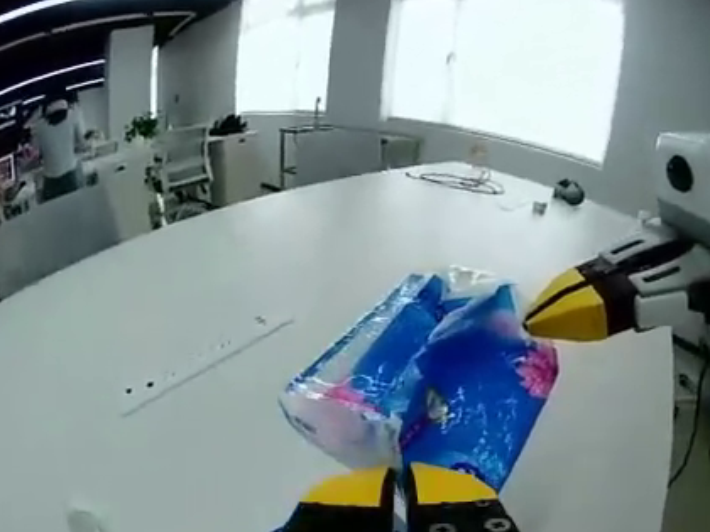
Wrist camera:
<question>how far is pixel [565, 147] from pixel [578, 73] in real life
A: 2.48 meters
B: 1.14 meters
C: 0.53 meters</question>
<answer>C: 0.53 meters</answer>
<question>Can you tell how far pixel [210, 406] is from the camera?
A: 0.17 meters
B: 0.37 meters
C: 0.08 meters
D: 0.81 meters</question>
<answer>B: 0.37 meters</answer>
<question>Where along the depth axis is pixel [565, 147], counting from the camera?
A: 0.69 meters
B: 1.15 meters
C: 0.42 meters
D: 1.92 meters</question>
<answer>D: 1.92 meters</answer>
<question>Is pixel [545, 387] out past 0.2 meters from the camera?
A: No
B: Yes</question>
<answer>A: No</answer>
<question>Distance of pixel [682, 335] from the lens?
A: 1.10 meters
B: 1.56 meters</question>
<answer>B: 1.56 meters</answer>
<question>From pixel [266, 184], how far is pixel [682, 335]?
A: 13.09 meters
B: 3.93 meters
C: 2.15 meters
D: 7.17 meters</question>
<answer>B: 3.93 meters</answer>
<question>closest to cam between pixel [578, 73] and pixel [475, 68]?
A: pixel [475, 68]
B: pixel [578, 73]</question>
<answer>B: pixel [578, 73]</answer>
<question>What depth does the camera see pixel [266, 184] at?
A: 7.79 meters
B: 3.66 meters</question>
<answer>B: 3.66 meters</answer>
